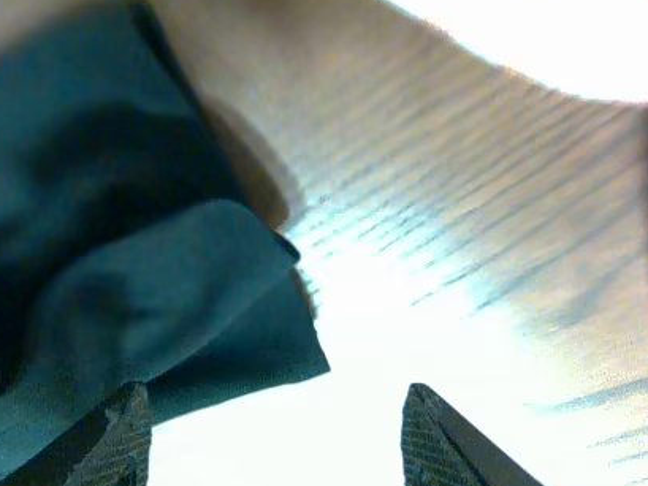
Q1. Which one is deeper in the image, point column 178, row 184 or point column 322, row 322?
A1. Point column 322, row 322 is further away.

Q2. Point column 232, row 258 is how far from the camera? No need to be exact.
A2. Estimated at 16 centimetres.

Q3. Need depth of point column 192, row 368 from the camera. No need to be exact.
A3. The camera is 18 centimetres from point column 192, row 368.

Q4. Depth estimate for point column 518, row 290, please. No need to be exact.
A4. Approximately 18 centimetres.

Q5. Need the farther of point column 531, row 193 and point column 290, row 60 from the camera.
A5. I'd go with point column 531, row 193.

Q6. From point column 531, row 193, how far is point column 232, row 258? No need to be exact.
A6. Roughly 9 centimetres in a straight line.

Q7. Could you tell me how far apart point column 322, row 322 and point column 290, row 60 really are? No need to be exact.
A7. It comes to 9 centimetres.

